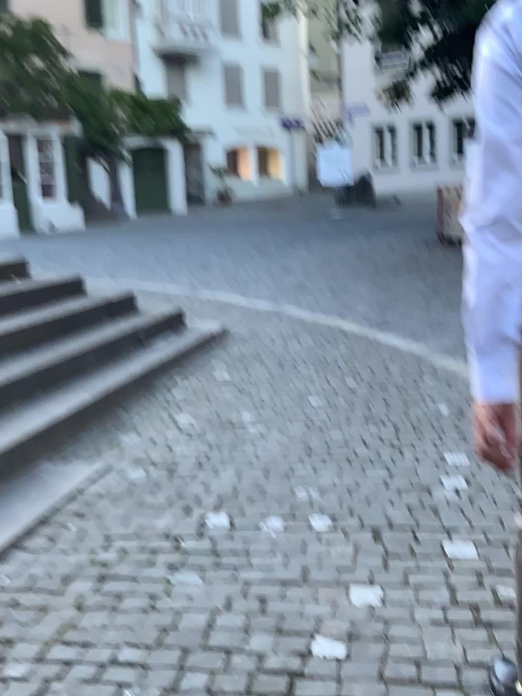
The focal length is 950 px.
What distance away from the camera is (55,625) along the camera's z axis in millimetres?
2678

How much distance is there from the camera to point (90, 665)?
2.45 meters

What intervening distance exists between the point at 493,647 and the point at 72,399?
277 cm

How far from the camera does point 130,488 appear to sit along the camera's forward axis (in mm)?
3812

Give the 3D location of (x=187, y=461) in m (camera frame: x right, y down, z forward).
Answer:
(-0.32, 0.49, 4.12)

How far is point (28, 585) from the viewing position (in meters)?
2.94

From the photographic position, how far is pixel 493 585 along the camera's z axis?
2.84 m

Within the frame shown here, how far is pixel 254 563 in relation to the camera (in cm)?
306

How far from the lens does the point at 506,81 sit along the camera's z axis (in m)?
1.56

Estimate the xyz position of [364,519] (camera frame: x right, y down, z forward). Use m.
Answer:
(0.37, 0.62, 3.39)

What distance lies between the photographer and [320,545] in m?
3.18

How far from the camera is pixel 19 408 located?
4.51 m

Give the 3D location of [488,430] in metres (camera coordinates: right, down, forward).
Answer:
(0.35, 0.13, 1.46)
